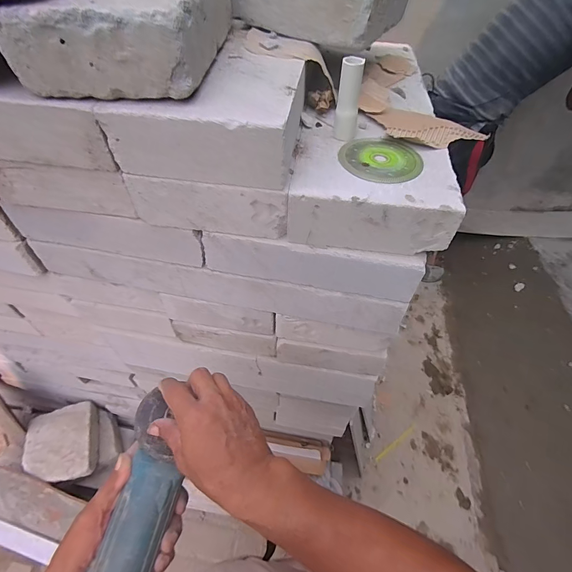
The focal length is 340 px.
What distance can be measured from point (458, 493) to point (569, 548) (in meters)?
0.39

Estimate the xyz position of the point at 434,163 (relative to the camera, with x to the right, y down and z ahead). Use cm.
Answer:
(18.8, -15.5, 42.7)

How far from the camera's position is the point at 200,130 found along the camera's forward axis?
13.40 inches

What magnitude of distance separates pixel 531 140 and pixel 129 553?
2314mm

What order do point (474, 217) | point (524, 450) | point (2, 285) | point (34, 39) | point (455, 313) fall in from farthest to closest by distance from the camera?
point (474, 217) > point (455, 313) > point (524, 450) > point (2, 285) > point (34, 39)

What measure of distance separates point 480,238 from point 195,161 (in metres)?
2.14

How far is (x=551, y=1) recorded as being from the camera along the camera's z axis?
1029mm

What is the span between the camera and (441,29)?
1.50 meters

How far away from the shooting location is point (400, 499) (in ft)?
4.24

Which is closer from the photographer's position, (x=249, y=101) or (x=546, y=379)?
(x=249, y=101)

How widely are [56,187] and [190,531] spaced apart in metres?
1.28

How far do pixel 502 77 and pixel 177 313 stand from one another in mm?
1319

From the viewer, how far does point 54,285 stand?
626 millimetres

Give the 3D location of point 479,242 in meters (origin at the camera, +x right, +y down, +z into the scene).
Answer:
(1.181, -0.266, 2.054)

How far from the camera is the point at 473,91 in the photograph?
1233mm

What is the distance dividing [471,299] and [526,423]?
66.0 centimetres

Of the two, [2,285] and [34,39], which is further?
[2,285]

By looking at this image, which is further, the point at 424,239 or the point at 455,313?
the point at 455,313

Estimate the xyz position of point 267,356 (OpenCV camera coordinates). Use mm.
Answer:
(-37, 138, 661)

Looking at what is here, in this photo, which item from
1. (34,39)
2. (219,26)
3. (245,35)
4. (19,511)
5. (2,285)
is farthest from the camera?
(19,511)

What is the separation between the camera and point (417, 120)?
49.2 centimetres

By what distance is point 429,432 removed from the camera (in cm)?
144.5

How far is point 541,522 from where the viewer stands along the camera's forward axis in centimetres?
128.0
